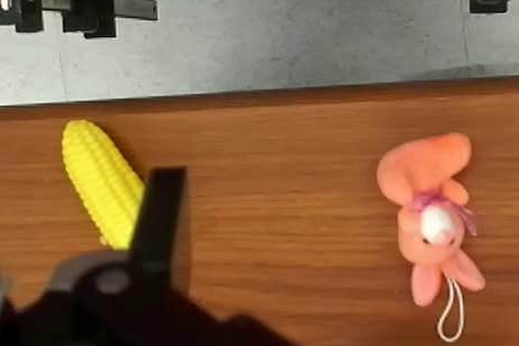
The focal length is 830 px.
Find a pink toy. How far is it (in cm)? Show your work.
Location: (422, 164)
Endpoints: (398, 236), (475, 229)
Span in the image = sqrt((475 - 398)^2 + (236 - 229)^2) = 77 px
Actual span ≈ 4.1 cm
Distance = focal length * actual span / span in the image = 830 * 4.1 / 77 = 44.2 cm
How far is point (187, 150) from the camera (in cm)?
46.5
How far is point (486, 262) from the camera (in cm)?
43.5
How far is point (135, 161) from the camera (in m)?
0.473
